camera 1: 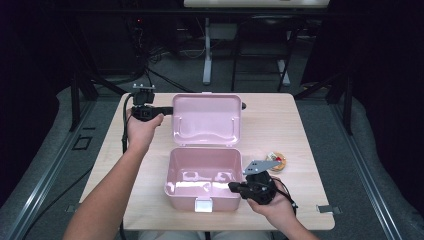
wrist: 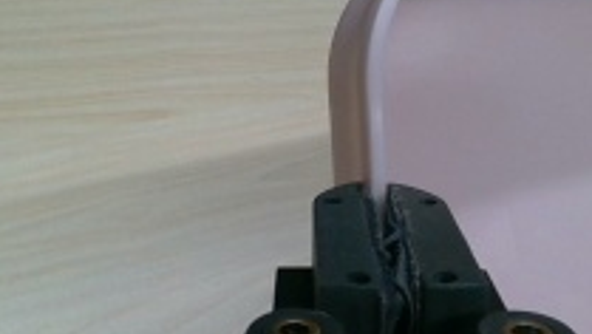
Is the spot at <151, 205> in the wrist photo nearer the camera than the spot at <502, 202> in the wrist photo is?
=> No.
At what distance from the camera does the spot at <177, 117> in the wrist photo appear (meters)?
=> 0.364 meters, roughly.
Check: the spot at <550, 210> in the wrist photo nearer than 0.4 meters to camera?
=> Yes.
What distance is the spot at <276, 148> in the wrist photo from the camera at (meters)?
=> Roughly 0.371 meters.
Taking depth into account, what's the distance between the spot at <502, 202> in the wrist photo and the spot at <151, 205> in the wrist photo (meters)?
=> Just about 0.197 meters.
